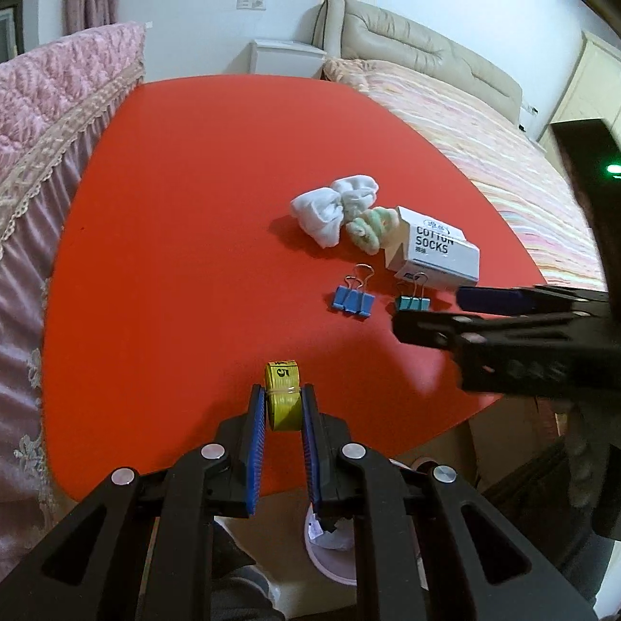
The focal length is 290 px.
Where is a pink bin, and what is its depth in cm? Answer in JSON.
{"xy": [330, 545], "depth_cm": 45.8}
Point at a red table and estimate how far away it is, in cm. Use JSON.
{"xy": [193, 229], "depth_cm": 21.1}
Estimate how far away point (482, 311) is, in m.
0.174
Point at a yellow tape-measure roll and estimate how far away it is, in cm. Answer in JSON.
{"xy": [282, 393], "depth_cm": 11.3}
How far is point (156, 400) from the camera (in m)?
0.146
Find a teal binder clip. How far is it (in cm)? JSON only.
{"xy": [412, 301], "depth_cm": 19.2}
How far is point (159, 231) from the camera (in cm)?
20.6
